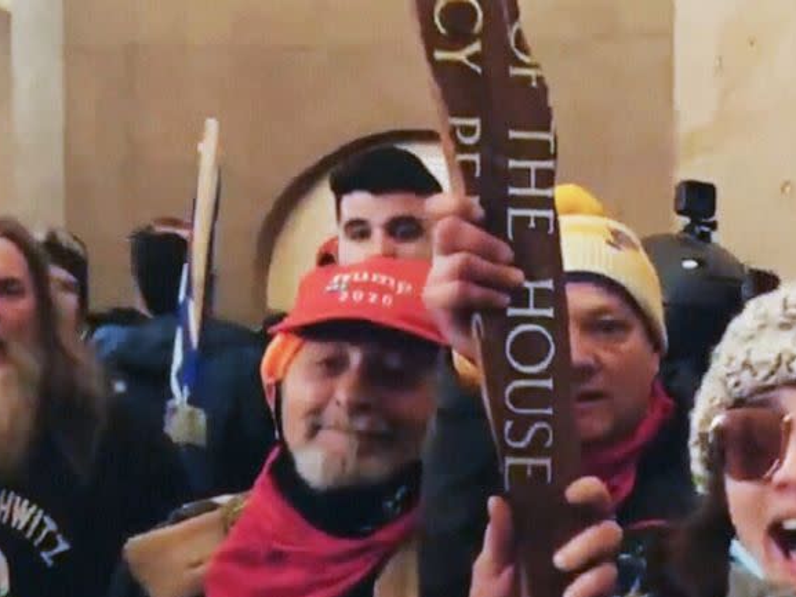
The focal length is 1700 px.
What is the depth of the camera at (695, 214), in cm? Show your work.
Edges: (695, 179), (695, 239)
Actual size ≈ 4.6 cm
Apparent size = 239 − 179 = 60 px
Depth = focal length × actual size / apparent size = 1700 × 4.6 / 60 = 130.3 cm
